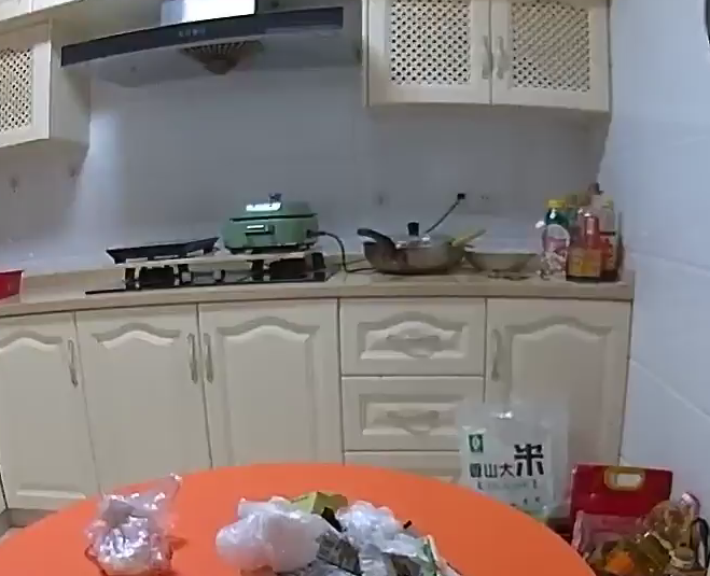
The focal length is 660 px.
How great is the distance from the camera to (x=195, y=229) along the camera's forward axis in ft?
8.222

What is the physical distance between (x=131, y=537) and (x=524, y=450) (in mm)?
1488

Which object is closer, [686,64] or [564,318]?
[686,64]

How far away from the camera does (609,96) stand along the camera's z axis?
6.735 ft

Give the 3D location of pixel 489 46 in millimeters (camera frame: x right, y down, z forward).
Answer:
(403, -777, 2071)

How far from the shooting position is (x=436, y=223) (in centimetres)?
243.9

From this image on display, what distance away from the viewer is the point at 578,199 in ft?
6.631

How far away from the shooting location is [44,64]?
7.181ft

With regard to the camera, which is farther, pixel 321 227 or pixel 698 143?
pixel 321 227

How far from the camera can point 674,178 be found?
1.547 m

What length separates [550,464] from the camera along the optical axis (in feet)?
6.054

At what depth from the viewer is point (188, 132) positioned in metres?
2.488

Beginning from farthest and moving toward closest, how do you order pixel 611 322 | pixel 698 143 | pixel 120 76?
pixel 120 76 → pixel 611 322 → pixel 698 143

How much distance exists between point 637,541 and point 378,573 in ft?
3.576

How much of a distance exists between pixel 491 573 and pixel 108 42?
198.9cm

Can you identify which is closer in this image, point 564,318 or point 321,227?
point 564,318

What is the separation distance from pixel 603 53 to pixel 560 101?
0.226 meters

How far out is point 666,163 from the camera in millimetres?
1604

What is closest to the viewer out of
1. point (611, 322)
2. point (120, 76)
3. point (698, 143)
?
point (698, 143)

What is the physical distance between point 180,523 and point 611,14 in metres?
2.016

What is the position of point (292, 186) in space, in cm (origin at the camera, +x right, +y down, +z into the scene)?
(-22.5, -36.8, 247.7)

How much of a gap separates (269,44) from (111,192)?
2.790 feet

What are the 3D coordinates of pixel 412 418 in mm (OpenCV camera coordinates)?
(166, 379, 1989)
